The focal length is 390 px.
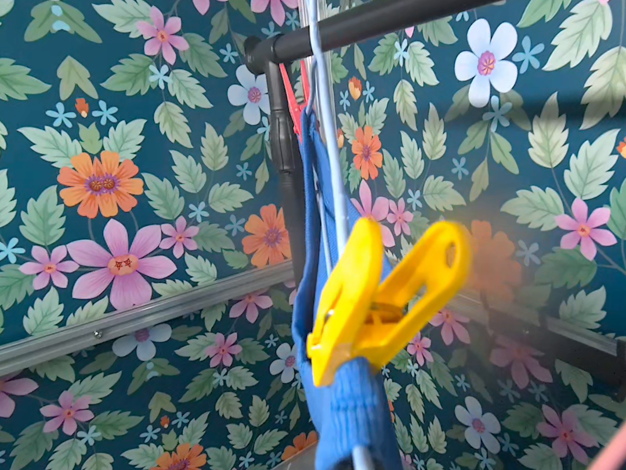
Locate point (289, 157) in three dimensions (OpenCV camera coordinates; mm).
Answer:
(-18, -63, 350)

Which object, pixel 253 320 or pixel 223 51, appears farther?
pixel 253 320

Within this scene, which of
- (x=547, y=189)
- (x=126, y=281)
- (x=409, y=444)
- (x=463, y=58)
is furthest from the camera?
(x=409, y=444)

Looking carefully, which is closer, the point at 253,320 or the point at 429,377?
the point at 429,377

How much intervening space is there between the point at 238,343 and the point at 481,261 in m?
0.48

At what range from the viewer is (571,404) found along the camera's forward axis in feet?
1.47

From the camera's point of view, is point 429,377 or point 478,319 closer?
point 478,319

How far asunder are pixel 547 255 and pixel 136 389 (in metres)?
0.66

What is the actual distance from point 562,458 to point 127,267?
26.50 inches

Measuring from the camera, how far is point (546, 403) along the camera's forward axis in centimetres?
47.6

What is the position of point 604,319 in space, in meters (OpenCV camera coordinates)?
(0.323, 0.087, 0.399)

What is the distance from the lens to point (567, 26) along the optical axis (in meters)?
0.37

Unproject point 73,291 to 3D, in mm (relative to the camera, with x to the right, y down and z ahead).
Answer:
(-346, 79, 603)

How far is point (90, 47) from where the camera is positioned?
568 mm

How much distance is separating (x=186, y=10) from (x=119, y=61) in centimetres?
12.2

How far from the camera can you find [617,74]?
0.35 m

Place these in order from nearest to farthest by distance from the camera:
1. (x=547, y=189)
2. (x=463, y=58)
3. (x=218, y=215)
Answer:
(x=547, y=189), (x=463, y=58), (x=218, y=215)

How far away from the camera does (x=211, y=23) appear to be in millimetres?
638

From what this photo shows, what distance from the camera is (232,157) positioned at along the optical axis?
69.0 centimetres

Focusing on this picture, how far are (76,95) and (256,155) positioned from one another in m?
0.27

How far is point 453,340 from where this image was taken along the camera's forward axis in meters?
0.59

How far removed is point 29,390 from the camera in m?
0.60

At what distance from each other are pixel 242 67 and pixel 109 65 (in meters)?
0.19
